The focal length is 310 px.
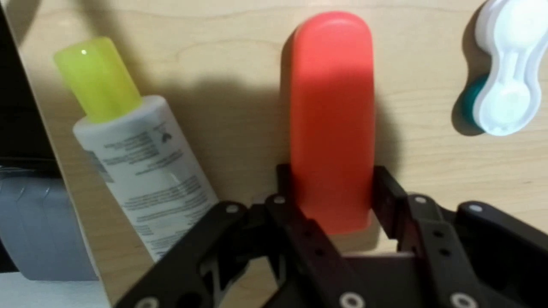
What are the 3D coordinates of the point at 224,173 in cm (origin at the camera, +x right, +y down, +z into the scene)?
(-2.8, 1.0, 16.8)

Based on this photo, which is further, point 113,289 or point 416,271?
point 113,289

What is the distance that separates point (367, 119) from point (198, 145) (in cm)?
8.4

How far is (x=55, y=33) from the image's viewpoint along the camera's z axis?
13.5 cm

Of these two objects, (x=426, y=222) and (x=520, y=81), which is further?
(x=520, y=81)

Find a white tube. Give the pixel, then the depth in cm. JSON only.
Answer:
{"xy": [148, 179], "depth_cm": 13.9}

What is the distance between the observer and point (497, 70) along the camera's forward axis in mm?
141

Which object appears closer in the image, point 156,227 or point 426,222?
point 426,222

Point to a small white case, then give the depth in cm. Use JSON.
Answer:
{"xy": [509, 70], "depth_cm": 14.1}

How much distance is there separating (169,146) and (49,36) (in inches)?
2.74

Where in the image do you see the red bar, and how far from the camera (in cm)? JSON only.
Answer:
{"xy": [332, 111], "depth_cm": 14.1}

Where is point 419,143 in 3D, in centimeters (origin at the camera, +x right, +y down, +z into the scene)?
(7.7, -0.6, 16.9)

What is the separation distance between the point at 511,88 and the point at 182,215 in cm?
16.6

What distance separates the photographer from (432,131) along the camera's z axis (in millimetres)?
167

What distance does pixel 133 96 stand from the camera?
0.129 m

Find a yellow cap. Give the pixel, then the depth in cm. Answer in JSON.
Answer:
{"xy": [101, 81], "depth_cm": 12.2}

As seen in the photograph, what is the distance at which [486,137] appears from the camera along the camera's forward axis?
0.559 ft

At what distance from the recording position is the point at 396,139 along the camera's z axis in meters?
0.168

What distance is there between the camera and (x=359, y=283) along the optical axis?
75 millimetres

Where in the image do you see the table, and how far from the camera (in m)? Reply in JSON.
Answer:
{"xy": [239, 25], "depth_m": 0.139}

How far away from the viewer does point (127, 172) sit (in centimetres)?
13.5

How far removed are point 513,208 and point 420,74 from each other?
0.110 metres
